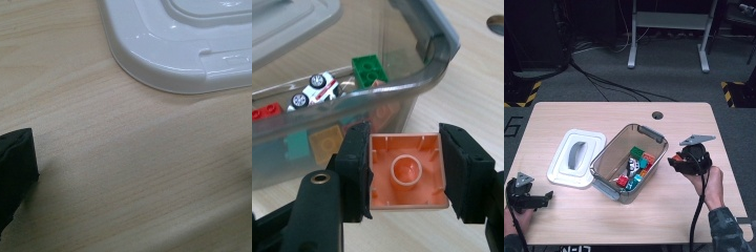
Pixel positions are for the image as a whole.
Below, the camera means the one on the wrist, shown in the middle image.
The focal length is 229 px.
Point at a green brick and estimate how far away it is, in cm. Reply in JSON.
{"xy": [369, 67], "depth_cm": 27.7}
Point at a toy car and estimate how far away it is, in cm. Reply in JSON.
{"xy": [314, 90], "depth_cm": 23.3}
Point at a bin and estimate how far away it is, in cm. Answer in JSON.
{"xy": [320, 139], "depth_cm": 16.8}
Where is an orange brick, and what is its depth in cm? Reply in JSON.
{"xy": [406, 170], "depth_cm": 9.4}
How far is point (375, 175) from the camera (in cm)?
9.4
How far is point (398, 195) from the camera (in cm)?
9.1
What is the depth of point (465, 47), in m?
0.324
